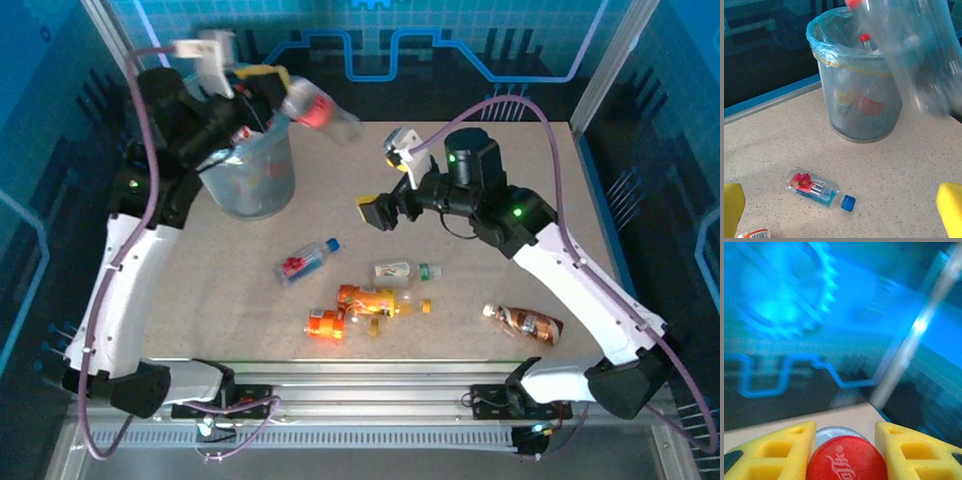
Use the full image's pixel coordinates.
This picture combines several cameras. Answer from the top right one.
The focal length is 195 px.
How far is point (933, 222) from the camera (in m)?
0.409
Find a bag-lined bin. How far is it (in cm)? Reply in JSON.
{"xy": [858, 94], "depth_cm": 39.1}
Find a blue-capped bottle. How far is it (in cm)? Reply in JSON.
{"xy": [813, 188], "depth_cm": 41.6}
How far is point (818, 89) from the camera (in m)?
0.739
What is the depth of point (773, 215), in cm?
43.1
